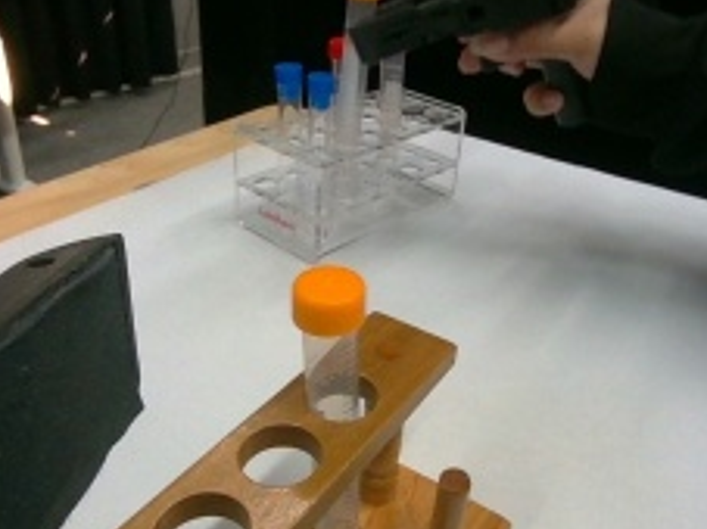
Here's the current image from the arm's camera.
Question: If depth keying removed only the more distant of the orange cap located at (331,284) and the blue cap located at (322,79), would the blue cap located at (322,79) stay in the picture?
a) yes
b) no
Answer: b

Question: Does the orange cap located at (331,284) fail to be farther from the camera than the blue cap located at (322,79)?
a) no
b) yes
Answer: b

Question: With a dark bar growing down from the image's top, would the blue cap located at (322,79) stay uncovered longer than the orange cap located at (331,284)?
a) no
b) yes
Answer: a

